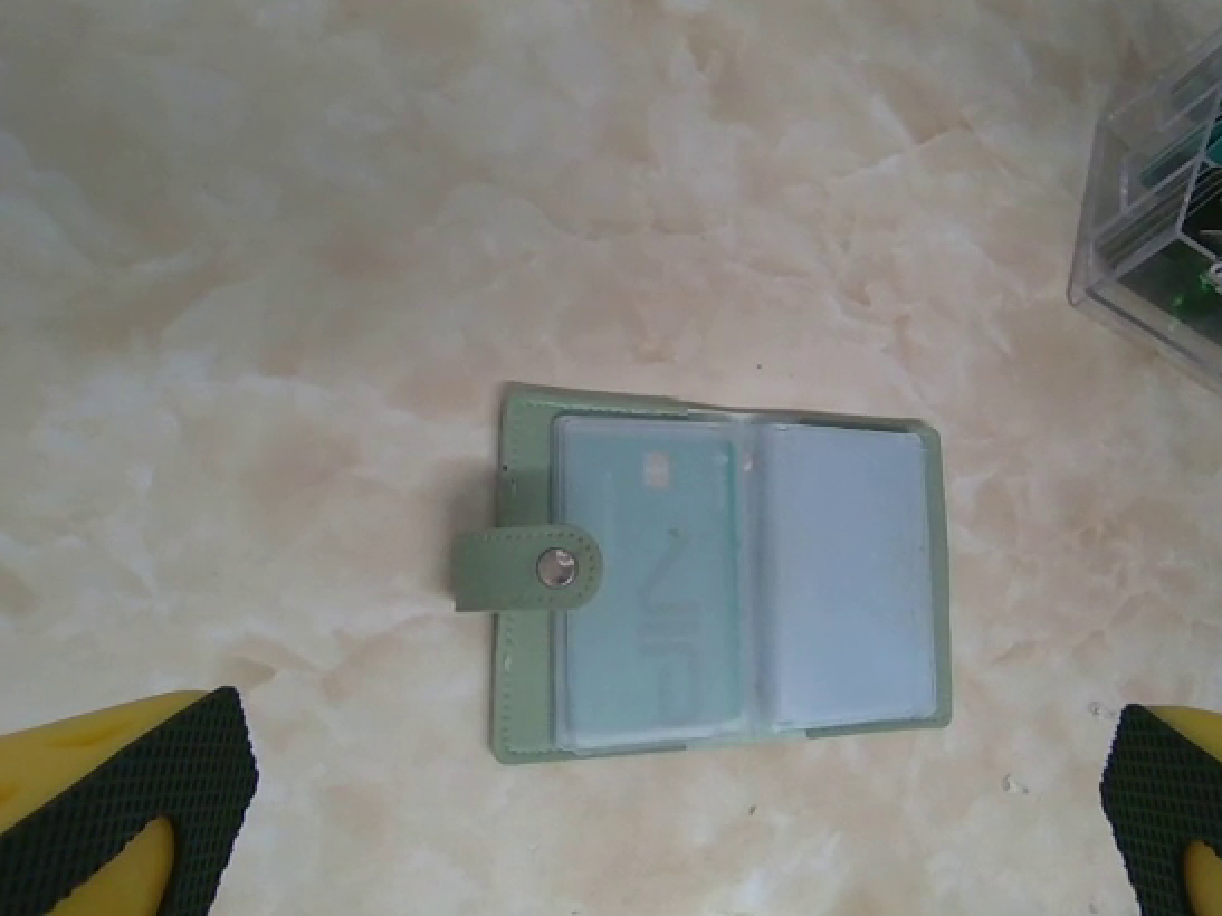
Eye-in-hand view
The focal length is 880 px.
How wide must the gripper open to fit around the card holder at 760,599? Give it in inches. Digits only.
4.1
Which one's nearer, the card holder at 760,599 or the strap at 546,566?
strap
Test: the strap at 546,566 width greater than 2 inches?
No.
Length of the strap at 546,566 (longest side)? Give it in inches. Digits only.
1.6
